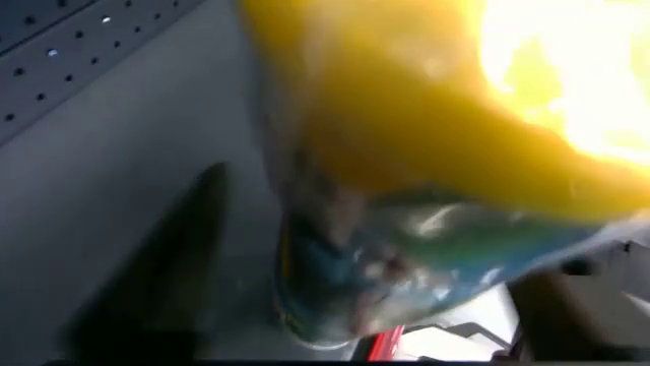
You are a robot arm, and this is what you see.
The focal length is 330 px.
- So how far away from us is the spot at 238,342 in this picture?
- Approximately 0.202 m
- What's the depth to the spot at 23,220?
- Approximately 0.225 m
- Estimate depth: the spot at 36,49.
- Approximately 0.234 m
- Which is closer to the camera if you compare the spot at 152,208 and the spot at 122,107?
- The spot at 152,208
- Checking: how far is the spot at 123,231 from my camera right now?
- Approximately 0.229 m
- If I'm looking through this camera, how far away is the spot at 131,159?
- Approximately 0.254 m
